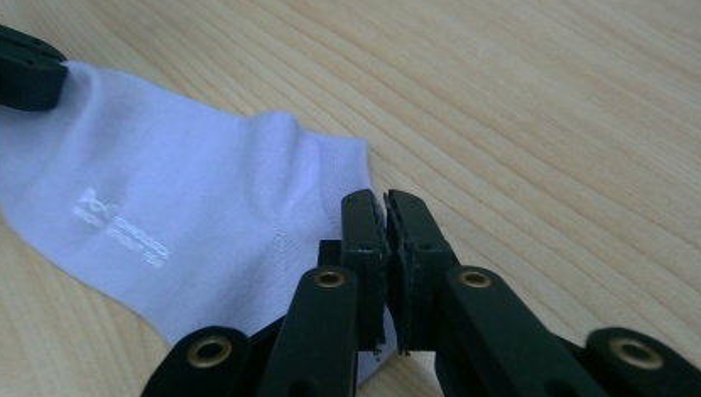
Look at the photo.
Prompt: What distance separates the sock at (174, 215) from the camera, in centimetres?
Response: 11.2 centimetres

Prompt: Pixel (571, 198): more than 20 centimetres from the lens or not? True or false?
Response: False

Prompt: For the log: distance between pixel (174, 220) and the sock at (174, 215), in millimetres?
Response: 2 millimetres

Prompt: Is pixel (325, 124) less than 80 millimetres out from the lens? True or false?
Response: False

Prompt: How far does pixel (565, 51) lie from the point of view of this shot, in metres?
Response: 0.164 metres

